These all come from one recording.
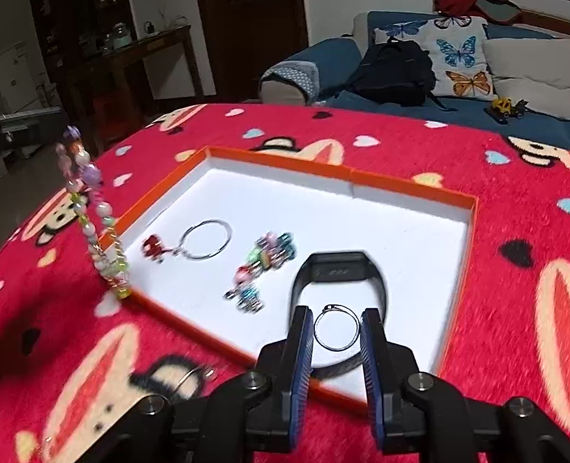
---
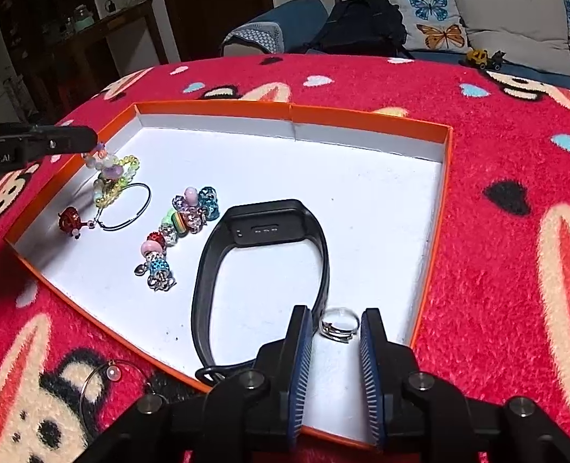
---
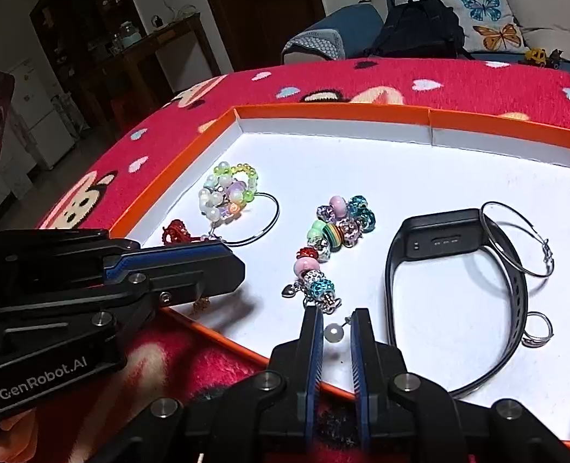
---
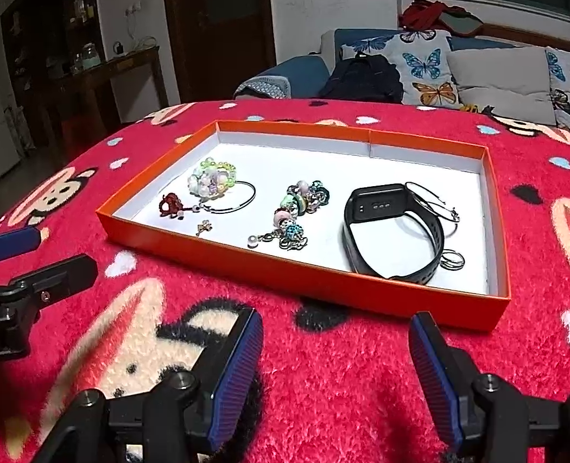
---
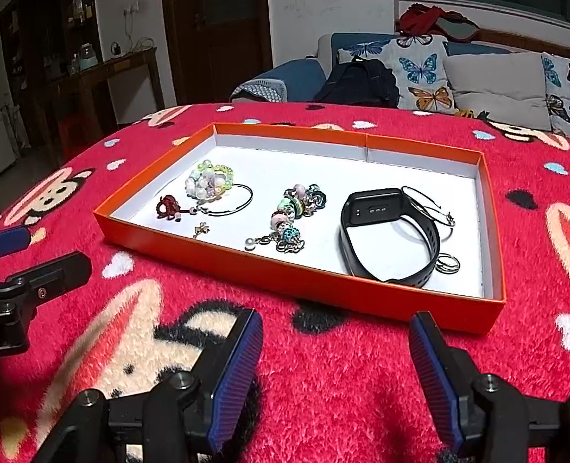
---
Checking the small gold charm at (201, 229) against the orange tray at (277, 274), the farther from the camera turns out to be the small gold charm.
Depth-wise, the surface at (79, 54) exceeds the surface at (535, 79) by 85.9 cm.
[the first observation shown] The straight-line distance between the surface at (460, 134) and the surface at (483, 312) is 27.7 cm.
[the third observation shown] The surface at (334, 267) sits 17.7 cm from the camera.
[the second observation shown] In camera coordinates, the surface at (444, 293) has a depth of 14.9 cm.
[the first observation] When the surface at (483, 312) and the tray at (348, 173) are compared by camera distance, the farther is the tray at (348, 173).
